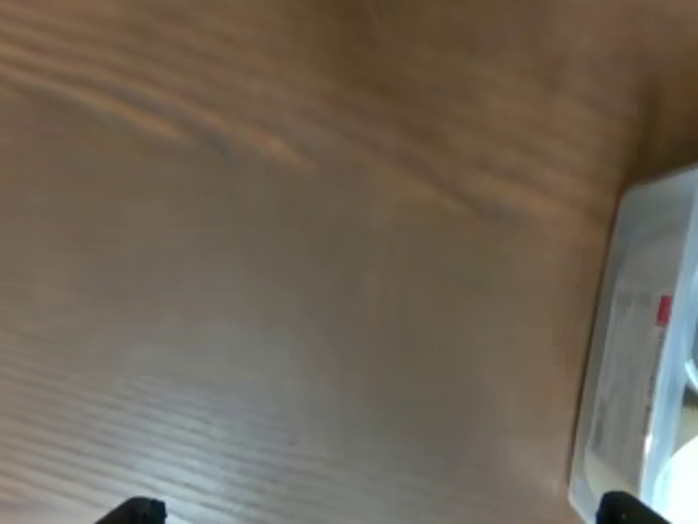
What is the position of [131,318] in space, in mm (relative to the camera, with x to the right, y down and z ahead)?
(-101, 26, 330)

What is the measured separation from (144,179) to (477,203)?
0.157m

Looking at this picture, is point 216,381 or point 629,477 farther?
point 216,381

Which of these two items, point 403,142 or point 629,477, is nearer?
point 629,477

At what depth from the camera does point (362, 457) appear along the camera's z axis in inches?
13.36

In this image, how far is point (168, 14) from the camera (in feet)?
1.074

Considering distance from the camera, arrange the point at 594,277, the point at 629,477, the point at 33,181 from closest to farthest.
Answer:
the point at 629,477
the point at 33,181
the point at 594,277

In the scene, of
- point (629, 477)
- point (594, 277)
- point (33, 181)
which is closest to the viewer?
point (629, 477)

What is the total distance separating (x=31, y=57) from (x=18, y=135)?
0.036 meters

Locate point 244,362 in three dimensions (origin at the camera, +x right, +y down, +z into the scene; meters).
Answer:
(-0.049, 0.047, 0.334)

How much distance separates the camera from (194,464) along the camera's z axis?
0.334 metres

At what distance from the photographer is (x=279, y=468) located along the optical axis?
33.7 centimetres

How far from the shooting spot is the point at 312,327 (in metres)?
0.336

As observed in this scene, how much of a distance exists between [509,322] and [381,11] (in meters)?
0.160

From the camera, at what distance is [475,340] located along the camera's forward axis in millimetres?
342

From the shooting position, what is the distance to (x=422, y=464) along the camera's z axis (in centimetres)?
34.2

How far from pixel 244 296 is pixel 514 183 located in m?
0.140

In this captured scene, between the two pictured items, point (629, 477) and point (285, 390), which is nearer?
point (629, 477)

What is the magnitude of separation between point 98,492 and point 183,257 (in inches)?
4.63

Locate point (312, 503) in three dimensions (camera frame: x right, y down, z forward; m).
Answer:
(-0.018, 0.117, 0.338)

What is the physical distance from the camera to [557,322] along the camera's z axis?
0.345 meters

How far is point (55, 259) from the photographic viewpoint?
0.326 m

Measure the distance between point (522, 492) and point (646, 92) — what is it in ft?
0.678
